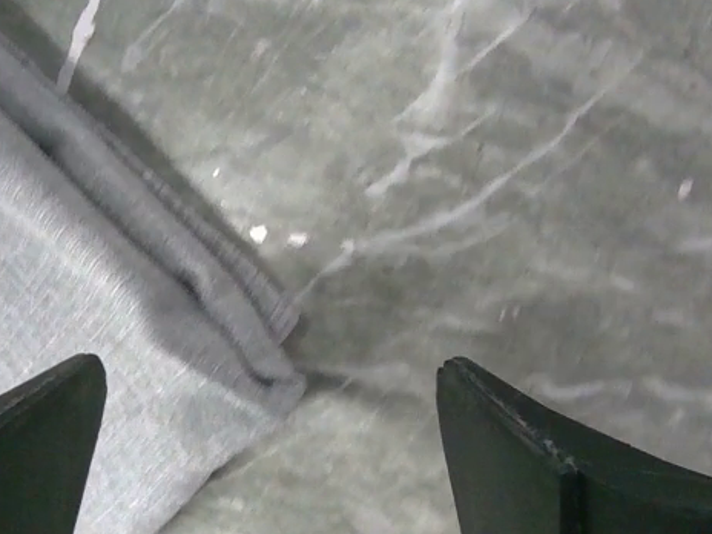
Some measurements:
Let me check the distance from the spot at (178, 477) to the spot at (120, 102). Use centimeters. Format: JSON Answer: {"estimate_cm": 10.9}
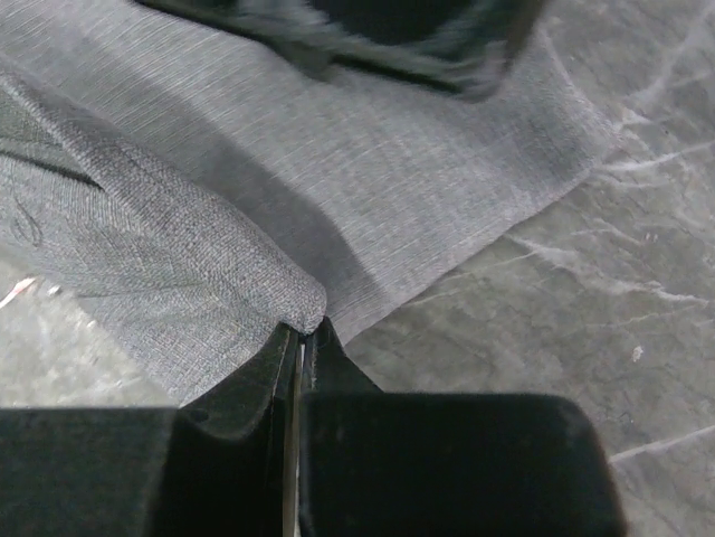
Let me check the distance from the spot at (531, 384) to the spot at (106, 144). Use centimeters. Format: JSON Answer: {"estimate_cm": 16.7}
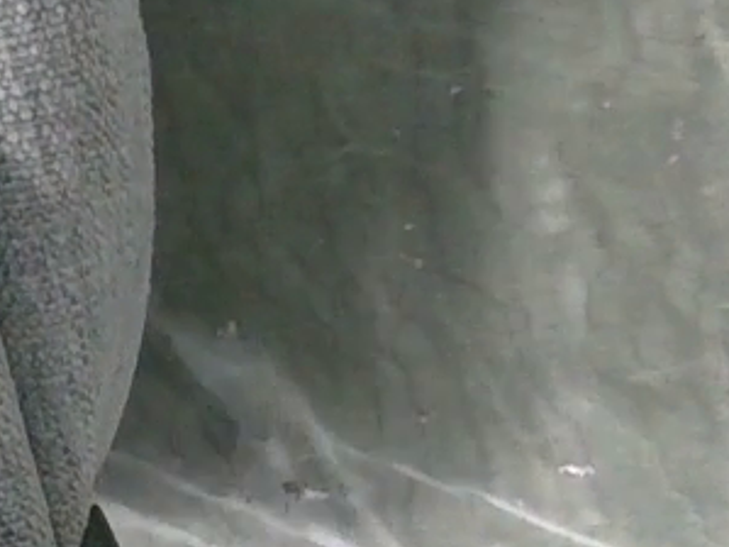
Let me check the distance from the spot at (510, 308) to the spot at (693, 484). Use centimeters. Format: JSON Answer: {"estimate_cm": 3.5}
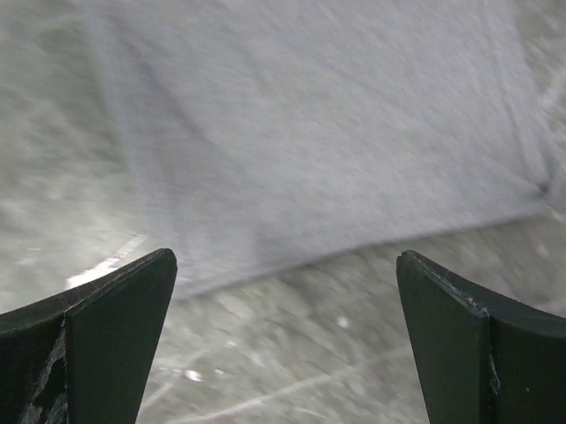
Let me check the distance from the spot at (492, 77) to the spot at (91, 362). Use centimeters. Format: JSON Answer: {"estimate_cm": 25.7}
